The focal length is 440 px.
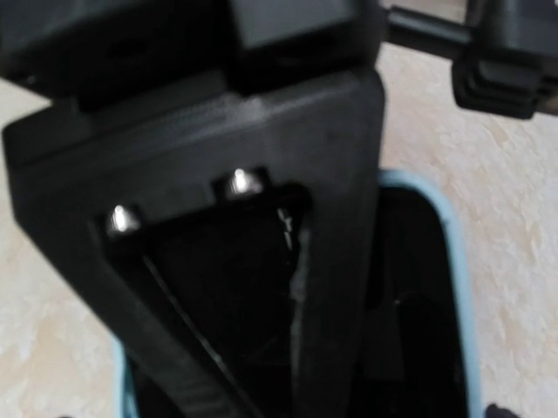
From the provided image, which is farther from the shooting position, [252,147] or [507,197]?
[507,197]

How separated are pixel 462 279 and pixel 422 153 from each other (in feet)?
0.950

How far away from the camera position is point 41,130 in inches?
2.74

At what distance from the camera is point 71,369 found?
0.194m

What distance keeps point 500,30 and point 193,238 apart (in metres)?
0.070

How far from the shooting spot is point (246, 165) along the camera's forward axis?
66 mm

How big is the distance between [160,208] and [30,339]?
17.2 cm

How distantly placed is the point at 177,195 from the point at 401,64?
38.7 centimetres

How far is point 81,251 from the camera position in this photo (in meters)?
0.072

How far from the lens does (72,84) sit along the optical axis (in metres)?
0.060

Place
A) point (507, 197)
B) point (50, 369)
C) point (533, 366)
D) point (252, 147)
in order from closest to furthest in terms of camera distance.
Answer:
point (252, 147) → point (50, 369) → point (533, 366) → point (507, 197)

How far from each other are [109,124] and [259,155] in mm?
25

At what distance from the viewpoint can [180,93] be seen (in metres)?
0.067

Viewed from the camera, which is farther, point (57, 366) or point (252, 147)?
point (57, 366)

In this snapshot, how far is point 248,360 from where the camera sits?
0.088 metres

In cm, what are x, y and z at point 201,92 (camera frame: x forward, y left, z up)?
(6.6, 1.1, 1.8)

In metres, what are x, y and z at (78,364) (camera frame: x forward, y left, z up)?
(0.196, 0.094, -0.074)

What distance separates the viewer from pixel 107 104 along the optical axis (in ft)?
0.224

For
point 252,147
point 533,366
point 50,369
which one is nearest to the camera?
point 252,147

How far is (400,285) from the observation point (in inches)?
3.33

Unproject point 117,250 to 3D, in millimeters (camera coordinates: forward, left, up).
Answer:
(76, 28, -7)

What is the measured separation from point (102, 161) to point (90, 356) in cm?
16.6
